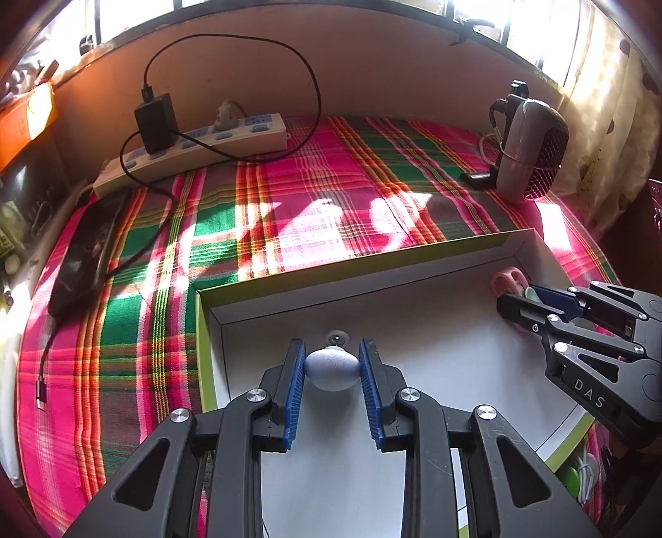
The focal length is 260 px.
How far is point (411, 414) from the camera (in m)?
0.070
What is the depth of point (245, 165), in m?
0.240
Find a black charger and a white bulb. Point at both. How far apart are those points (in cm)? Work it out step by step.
Black charger: at (155, 116), depth ≈ 18.9 cm
White bulb: at (332, 368), depth ≈ 10.4 cm
Difference across the image ≈ 29.5 cm
Depth difference = 18.9 − 10.4 = 8.5 cm
Straight-line distance = √(difference across the image² + depth difference²) = √(29.5² + 8.5²) = 30.7 cm
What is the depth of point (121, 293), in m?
0.143
